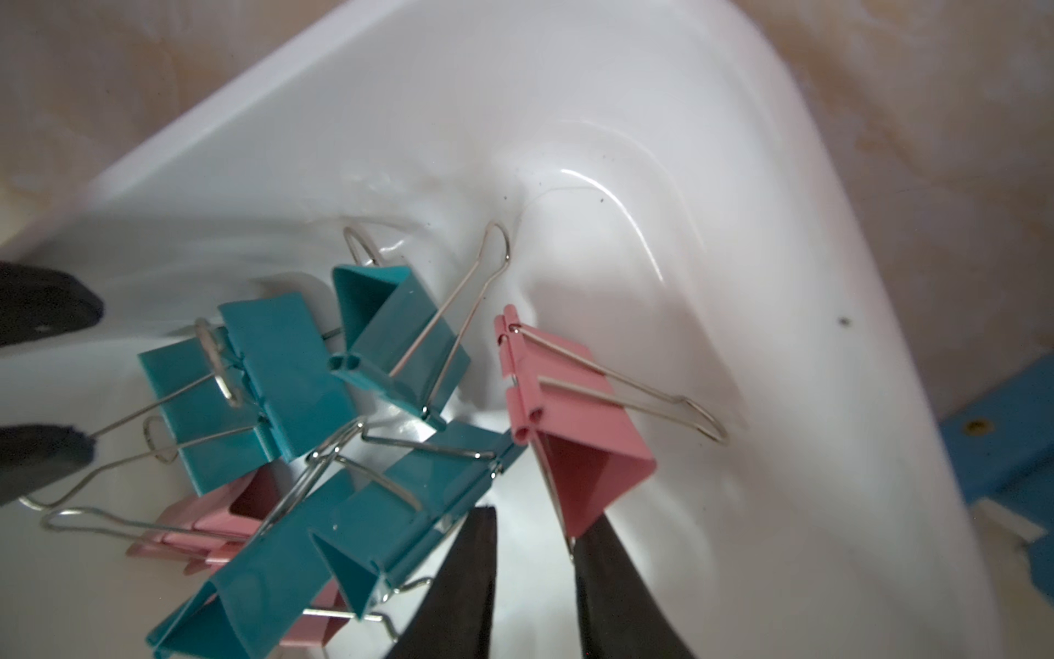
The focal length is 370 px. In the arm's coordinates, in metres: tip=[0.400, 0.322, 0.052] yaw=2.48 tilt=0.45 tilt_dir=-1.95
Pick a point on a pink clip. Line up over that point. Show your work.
Pink clip: pixel (609, 463)
Spot straight below the gripper: (545, 475)
Error right in the picture: about 0.019 m
Error up in the picture: about 0.021 m
Picture right, in the arm's axes = (cos(yaw), sin(yaw)) = (cos(2.48), sin(2.48)) = (-0.789, 0.614)
Picture up, in the arm's axes = (-sin(yaw), cos(yaw)) = (-0.614, -0.789)
Move = error right * picture right + error up * picture up = 0.019 * (-0.789, 0.614) + 0.021 * (-0.614, -0.789) = (-0.028, -0.005) m
Target = tip + move = (0.400, 0.322) + (-0.028, -0.005) = (0.372, 0.317) m
Distance to move = sqrt((-0.028)^2 + (-0.005)^2) = 0.028 m
Already lined up (within 0.02 m)? 0.028 >= 0.02, so no
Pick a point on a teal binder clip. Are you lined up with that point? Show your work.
Teal binder clip: pixel (404, 358)
Spot straight below the gripper: (545, 475)
Error right in the picture: about -0.032 m
Error up in the picture: about 0.043 m
Picture right, in the arm's axes = (cos(yaw), sin(yaw)) = (cos(2.48), sin(2.48)) = (-0.789, 0.614)
Picture up, in the arm's axes = (-sin(yaw), cos(yaw)) = (-0.614, -0.789)
Move = error right * picture right + error up * picture up = -0.032 * (-0.789, 0.614) + 0.043 * (-0.614, -0.789) = (-0.001, -0.054) m
Target = tip + move = (0.400, 0.322) + (-0.001, -0.054) = (0.399, 0.268) m
Distance to move = sqrt((-0.001)^2 + (-0.054)^2) = 0.054 m
Lined up (within 0.02 m)? 0.054 >= 0.02, so no
